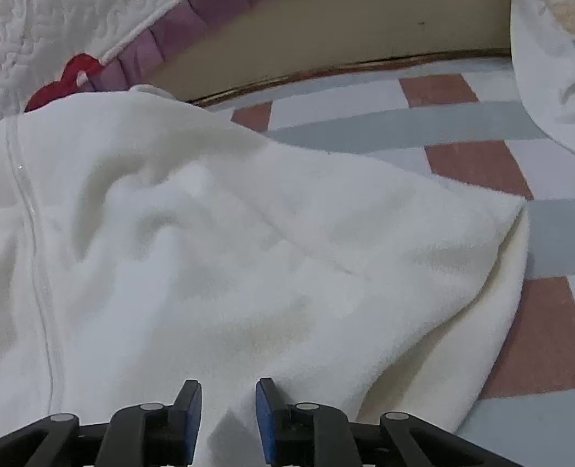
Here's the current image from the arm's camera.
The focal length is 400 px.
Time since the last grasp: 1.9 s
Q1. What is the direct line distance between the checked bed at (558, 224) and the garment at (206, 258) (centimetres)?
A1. 22.6 cm.

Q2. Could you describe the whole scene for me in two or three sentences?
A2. A large piece of soft, fleecy white fabric lies rumpled over a surface patterned with grey, white and brown blocks. Other bits of fabric, including a purple ruffle and something red, show at the top left, and more white material is at the top right. The dark fingers of a gripper reach in from the bottom edge.

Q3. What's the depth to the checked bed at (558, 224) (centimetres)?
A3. 22.7 cm.

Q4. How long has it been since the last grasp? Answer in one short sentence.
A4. It has been 1.9 seconds since the last grasp.

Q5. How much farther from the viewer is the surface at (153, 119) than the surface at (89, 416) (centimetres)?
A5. 7.7 cm.

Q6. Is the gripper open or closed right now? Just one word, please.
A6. Open

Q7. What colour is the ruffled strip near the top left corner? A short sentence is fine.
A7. The ruffled strip is purple.

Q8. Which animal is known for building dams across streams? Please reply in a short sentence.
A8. Beavers are known for building dams.

